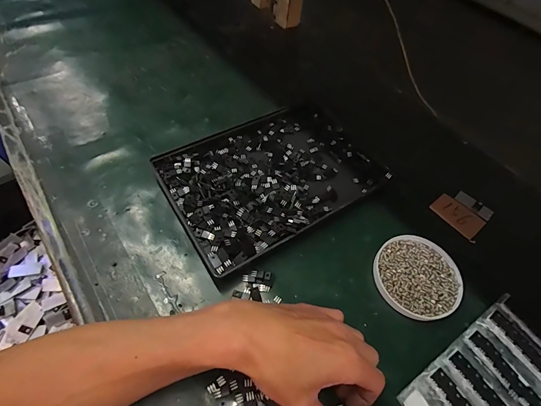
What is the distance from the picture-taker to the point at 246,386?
28.8 centimetres

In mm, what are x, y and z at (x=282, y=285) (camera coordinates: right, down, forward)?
(13, 94, 350)

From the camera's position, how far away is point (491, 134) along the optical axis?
170.6 centimetres

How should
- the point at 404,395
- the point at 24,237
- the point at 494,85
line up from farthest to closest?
the point at 494,85 > the point at 24,237 > the point at 404,395

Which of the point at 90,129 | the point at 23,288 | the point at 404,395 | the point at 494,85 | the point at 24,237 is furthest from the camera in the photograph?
the point at 494,85

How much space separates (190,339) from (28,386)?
0.423 feet

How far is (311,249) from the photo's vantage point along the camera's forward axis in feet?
1.245

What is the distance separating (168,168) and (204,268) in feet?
0.477

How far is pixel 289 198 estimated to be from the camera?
405 millimetres

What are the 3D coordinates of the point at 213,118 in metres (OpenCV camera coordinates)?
(-0.093, -0.138, 0.500)

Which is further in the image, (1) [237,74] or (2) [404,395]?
(1) [237,74]

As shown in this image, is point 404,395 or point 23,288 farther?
point 23,288

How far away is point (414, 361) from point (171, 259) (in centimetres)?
28.5

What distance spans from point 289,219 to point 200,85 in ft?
1.065

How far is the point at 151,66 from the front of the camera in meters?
0.555

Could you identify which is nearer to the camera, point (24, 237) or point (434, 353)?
point (434, 353)

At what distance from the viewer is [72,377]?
0.236 meters

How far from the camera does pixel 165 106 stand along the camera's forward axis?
0.494 m

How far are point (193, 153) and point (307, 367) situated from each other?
0.308 meters

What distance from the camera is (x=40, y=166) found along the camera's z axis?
1.357ft

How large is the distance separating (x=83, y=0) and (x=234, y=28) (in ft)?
1.149

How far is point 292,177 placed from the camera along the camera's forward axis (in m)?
0.415

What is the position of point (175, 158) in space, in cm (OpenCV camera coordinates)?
(-13.1, -6.1, 42.0)
